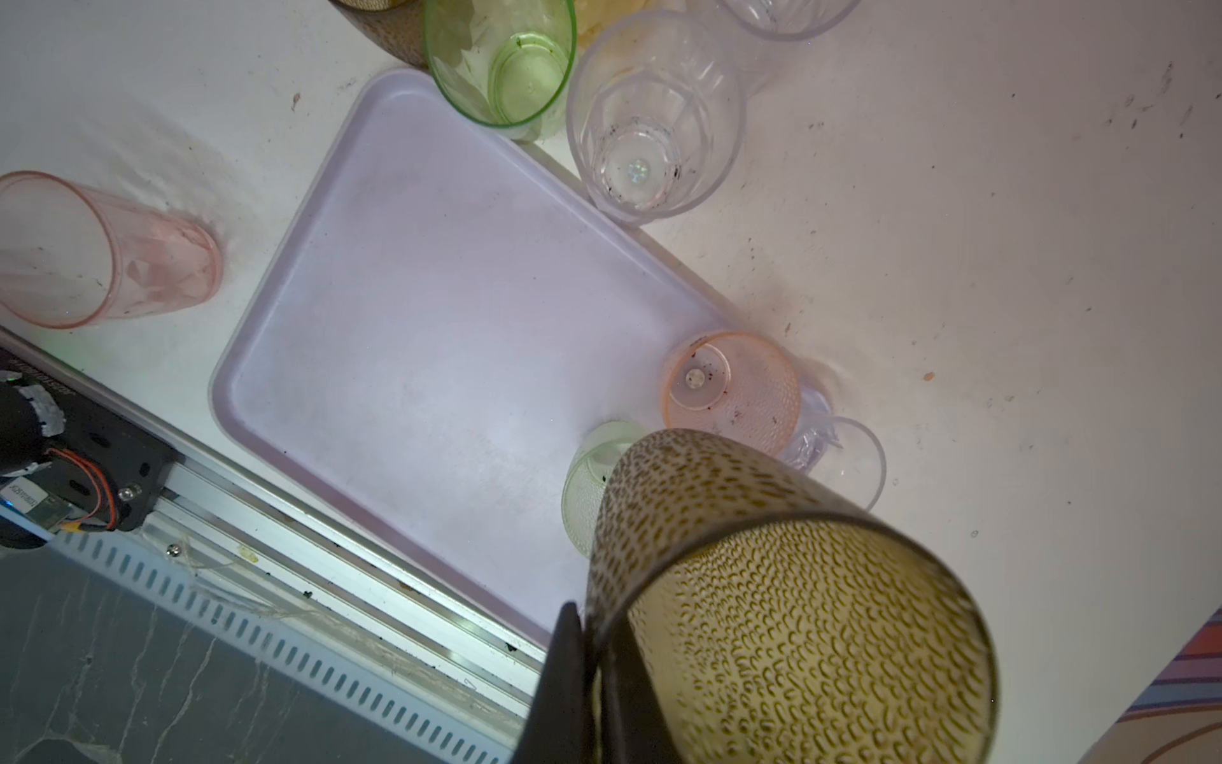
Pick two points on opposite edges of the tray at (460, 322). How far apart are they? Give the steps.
Actual size ≈ 27.6 cm
Edges: (355, 521), (576, 194)
Apparent size = √((576 − 355)² + (521 − 194)²) = 395 px
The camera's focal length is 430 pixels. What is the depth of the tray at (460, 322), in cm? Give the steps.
Depth = focal length × actual size / apparent size = 430 × 27.6 / 395 = 30.0 cm
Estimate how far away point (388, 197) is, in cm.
29.0
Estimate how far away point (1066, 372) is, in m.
0.316
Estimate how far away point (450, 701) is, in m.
0.353
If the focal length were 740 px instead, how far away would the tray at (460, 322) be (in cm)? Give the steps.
Depth = focal length × actual size / apparent size = 740 × 27.6 / 395 = 51.7 cm
